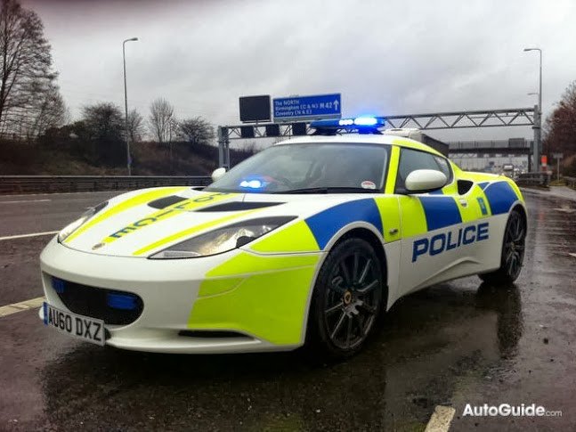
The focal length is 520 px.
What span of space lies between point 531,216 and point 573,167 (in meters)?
41.4

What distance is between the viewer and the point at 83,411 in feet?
8.05

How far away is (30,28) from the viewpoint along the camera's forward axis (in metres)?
32.9

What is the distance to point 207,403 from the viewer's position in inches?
100

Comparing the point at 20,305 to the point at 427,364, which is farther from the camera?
the point at 20,305

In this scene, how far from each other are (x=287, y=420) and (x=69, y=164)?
154 ft

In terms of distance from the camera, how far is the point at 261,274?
8.50 ft

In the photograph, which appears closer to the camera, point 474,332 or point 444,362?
point 444,362

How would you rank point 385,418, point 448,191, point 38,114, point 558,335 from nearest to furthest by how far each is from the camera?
point 385,418 < point 558,335 < point 448,191 < point 38,114

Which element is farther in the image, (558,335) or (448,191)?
(448,191)

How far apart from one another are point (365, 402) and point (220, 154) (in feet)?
130

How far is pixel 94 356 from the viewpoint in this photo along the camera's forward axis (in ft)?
10.3

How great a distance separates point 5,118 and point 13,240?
32394mm

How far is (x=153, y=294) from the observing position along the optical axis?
253cm

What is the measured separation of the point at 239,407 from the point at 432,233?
195cm

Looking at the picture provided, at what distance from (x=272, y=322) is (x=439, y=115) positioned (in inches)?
1723

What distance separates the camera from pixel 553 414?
246cm

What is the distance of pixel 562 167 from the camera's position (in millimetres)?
53258

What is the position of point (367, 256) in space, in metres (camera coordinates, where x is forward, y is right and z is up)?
(3.17, 0.48, -0.24)

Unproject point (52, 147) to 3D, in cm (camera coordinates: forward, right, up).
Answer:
(4355, -1964, 573)

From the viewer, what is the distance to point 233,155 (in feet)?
192

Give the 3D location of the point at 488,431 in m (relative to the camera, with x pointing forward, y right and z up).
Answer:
(2.32, 0.89, -0.96)

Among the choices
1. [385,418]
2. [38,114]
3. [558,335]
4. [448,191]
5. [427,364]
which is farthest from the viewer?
[38,114]
